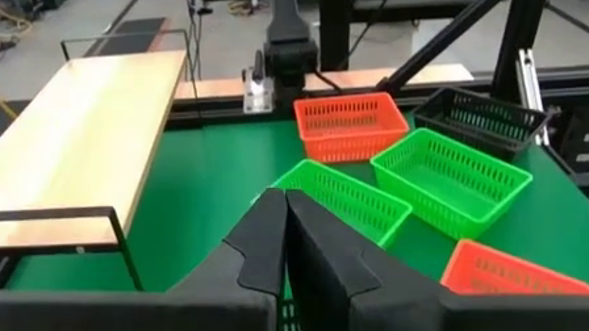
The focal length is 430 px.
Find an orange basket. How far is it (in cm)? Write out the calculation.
Position in the image: (358, 141)
Edge pixels: (300, 132), (407, 123)
Size in the image = sqrt((407 - 300)^2 + (132 - 123)^2) = 107 px
Real size: about 16.7 cm
Distance from the camera = focal length * real size / size in the image = 430 * 16.7 / 107 = 67.1 cm
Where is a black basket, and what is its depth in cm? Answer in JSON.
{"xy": [485, 122], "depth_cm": 65.4}
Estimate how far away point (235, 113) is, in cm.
76.6
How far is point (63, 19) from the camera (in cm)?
403.1
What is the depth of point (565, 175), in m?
0.568
